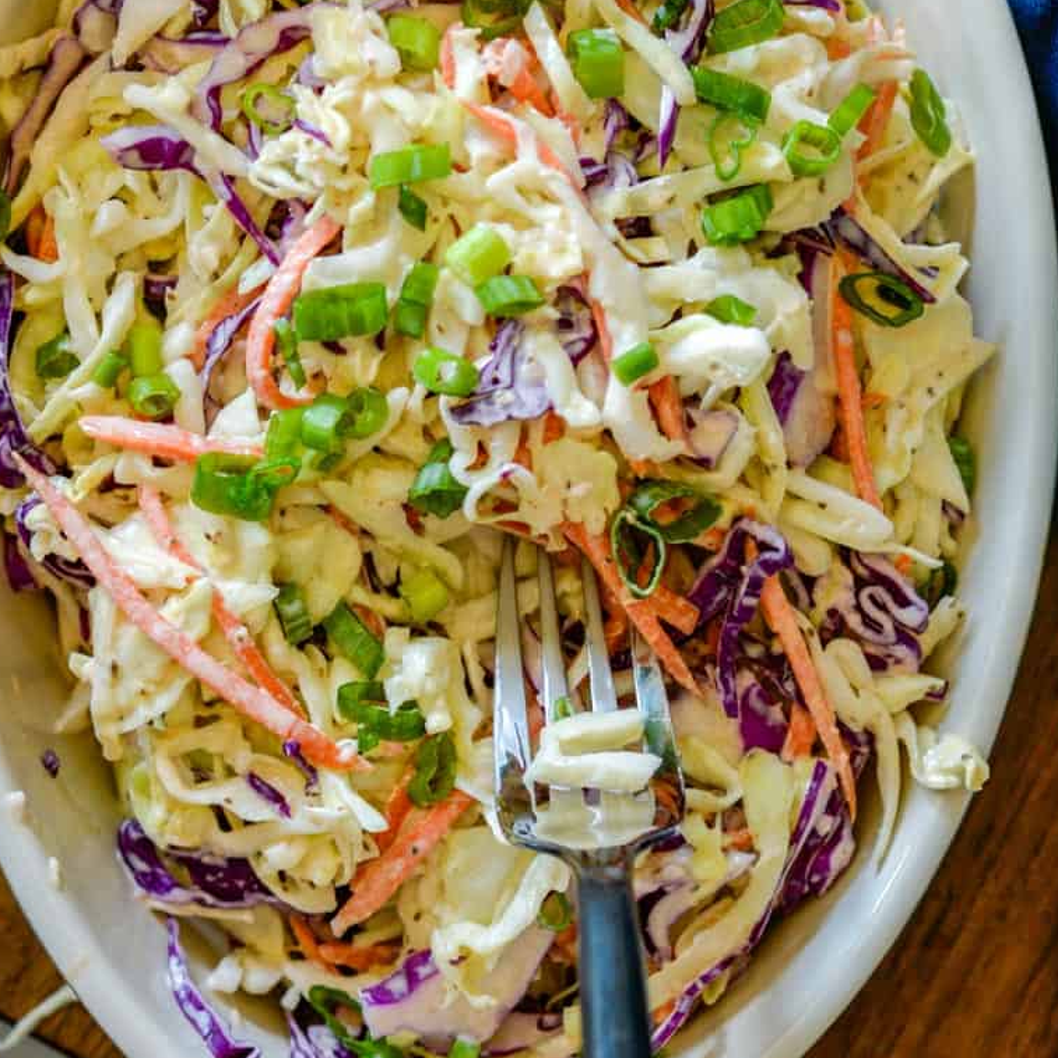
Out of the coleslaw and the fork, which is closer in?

The fork

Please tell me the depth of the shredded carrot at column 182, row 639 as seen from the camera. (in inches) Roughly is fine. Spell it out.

Twenty-one inches

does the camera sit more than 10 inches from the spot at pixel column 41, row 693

Yes

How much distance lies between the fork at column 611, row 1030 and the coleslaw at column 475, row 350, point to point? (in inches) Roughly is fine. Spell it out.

Six inches

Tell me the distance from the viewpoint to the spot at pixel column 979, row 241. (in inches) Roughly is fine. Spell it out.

Twenty-two inches

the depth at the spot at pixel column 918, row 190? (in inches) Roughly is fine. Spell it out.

Twenty-two inches

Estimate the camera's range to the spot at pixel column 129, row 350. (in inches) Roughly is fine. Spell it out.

Twenty-two inches

